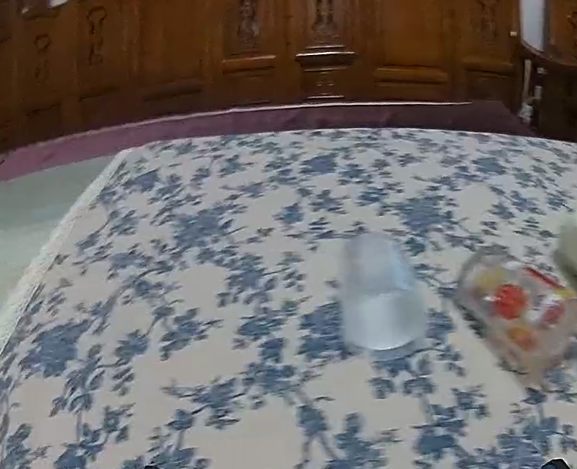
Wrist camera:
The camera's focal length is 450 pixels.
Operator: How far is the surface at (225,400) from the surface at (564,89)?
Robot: About 42.0 inches
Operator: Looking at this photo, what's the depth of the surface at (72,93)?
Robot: About 53.0 inches
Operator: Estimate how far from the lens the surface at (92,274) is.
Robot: About 16.6 inches
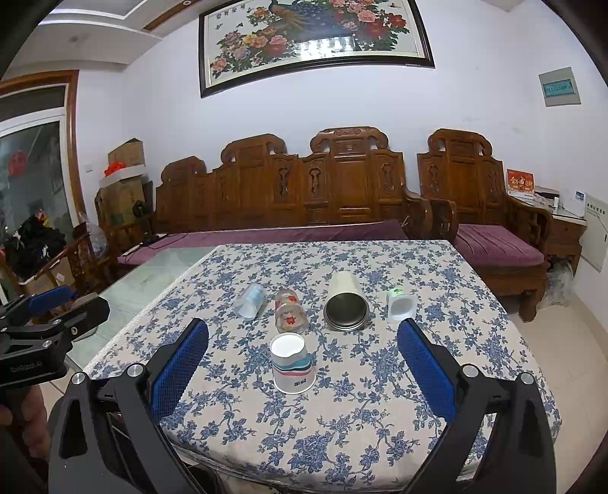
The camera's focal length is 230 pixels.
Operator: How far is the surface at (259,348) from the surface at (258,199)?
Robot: About 53.9 inches
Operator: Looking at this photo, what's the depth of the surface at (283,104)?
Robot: About 56.3 inches
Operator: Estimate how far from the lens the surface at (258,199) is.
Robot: About 64.9 inches
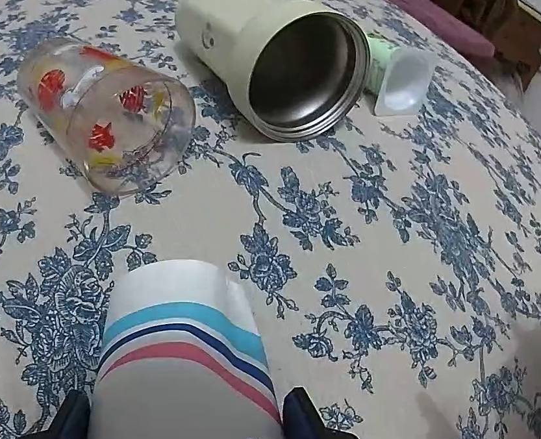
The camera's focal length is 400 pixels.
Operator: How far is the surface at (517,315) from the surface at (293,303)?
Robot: About 6.3 inches
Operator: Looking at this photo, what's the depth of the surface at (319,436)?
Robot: About 3.5 inches
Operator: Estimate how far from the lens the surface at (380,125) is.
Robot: About 12.2 inches
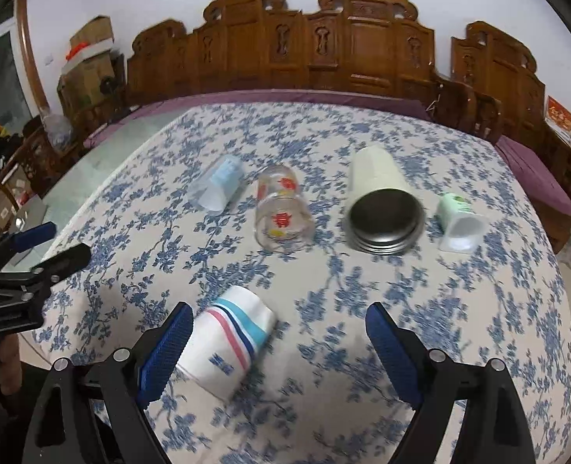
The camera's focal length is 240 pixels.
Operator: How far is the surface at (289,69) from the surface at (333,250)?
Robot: About 48.8 inches
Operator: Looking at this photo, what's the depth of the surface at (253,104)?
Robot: About 26.2 inches
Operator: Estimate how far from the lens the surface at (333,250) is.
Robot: About 11.0 inches
